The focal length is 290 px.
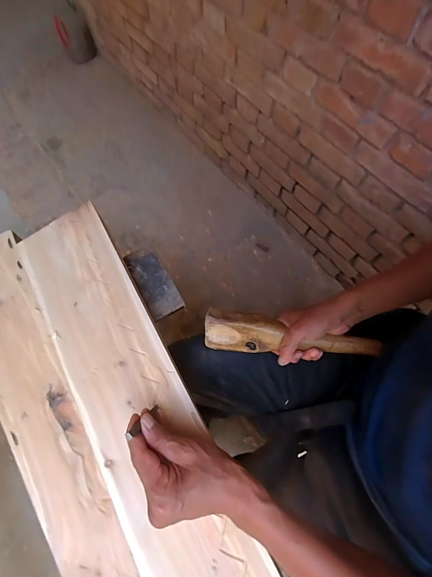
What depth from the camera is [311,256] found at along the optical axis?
46.40 inches

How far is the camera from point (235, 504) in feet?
0.98

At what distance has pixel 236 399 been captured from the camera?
1.688 feet

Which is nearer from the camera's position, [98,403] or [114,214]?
[98,403]

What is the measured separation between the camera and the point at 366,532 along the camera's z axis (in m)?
0.40

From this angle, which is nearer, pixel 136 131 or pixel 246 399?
pixel 246 399

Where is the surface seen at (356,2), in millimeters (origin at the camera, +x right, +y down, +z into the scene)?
(307, -624, 634)

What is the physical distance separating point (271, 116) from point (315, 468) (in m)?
1.00

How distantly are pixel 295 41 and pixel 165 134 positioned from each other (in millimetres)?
933

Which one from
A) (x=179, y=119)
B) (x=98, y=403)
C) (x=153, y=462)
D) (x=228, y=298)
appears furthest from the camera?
(x=179, y=119)

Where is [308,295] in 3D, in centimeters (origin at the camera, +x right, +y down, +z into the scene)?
(35.4, 2.7, 111.3)

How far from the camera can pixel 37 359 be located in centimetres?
41.6

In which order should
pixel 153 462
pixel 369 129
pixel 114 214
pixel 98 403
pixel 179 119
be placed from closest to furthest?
pixel 153 462
pixel 98 403
pixel 369 129
pixel 114 214
pixel 179 119

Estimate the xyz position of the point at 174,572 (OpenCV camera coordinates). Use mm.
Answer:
(-47, 317, 324)

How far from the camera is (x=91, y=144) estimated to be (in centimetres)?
145.8

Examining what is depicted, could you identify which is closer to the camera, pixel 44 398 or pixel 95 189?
pixel 44 398

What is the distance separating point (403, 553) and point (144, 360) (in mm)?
424

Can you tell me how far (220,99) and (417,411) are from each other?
1.20 metres

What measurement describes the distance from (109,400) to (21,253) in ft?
0.94

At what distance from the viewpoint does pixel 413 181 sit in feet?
2.26

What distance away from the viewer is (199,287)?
1122mm

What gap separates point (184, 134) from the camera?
56.91 inches

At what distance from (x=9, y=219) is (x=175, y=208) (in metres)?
0.73
